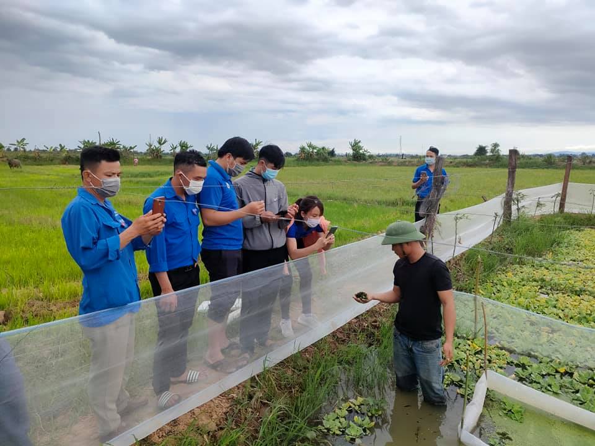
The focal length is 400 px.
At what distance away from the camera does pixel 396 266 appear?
2.83 metres

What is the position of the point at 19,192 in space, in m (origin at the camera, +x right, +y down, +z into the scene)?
(-7.64, -0.84, 11.03)

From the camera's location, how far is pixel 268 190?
10.5ft

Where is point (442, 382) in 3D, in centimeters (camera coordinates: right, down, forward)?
(108, 119, 298)

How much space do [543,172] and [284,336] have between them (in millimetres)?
32233

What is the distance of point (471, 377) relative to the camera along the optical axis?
10.8 ft

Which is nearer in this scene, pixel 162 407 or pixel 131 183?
pixel 162 407

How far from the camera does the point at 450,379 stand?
329 cm

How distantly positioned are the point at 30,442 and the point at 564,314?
15.7 ft

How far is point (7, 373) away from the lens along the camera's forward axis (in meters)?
1.67

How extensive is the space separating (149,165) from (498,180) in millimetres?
23321

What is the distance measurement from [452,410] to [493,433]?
312 mm

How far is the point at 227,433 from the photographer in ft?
7.86

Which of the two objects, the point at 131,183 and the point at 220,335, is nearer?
the point at 220,335

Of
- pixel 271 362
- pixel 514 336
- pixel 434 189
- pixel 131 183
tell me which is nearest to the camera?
pixel 271 362

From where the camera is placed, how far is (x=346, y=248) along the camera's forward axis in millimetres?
3705

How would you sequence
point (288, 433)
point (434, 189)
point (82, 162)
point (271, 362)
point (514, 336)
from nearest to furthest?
1. point (82, 162)
2. point (288, 433)
3. point (271, 362)
4. point (514, 336)
5. point (434, 189)

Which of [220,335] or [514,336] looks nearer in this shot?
[220,335]

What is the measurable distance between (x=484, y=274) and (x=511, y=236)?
2.03 metres

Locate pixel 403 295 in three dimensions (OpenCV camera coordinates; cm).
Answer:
(73, 50, 277)

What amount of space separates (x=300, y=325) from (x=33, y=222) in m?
6.18

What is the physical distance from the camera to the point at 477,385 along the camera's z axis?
110 inches

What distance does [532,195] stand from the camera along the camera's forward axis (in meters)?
9.91
